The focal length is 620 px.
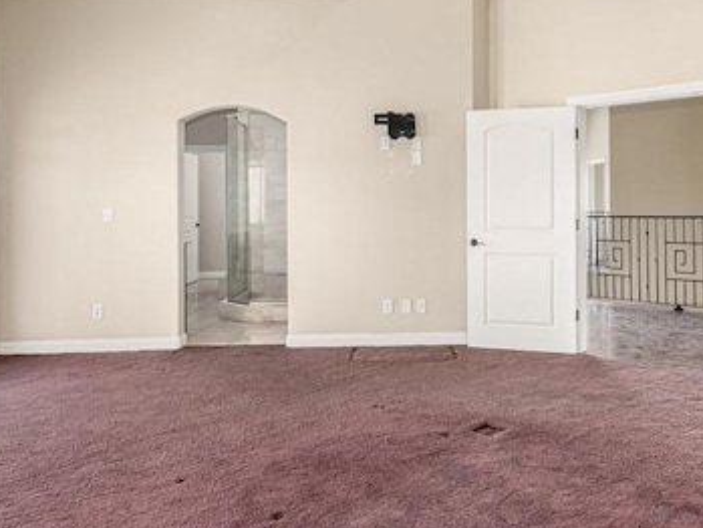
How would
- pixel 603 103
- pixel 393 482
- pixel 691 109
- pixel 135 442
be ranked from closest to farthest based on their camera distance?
pixel 393 482 < pixel 135 442 < pixel 603 103 < pixel 691 109

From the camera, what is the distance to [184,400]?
4.26 meters

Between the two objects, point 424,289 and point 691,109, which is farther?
point 691,109

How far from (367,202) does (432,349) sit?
139cm

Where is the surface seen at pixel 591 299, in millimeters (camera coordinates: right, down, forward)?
(3343, 487, 8365)

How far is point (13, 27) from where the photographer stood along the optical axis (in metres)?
5.51

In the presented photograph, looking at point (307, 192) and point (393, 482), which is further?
point (307, 192)

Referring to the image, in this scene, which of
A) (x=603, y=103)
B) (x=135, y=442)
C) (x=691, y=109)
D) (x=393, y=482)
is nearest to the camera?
(x=393, y=482)

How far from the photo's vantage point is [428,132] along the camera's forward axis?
5.37 m

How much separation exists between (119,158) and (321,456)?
355 centimetres

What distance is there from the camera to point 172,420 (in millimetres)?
3882

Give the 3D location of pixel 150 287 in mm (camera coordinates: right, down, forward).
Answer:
(-1718, 179, 5689)

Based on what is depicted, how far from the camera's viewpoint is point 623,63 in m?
4.63

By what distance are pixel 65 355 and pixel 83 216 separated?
117 centimetres

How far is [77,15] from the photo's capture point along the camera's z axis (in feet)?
17.9

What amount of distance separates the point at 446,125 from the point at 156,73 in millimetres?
2569

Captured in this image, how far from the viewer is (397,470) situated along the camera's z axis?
2.99 m

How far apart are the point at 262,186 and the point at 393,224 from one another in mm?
2654

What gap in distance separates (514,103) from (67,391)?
163 inches

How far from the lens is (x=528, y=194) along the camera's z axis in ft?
16.8

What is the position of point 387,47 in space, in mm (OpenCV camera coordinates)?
(328, -1913, 5330)

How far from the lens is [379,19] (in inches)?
209

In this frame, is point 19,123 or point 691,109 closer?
point 19,123
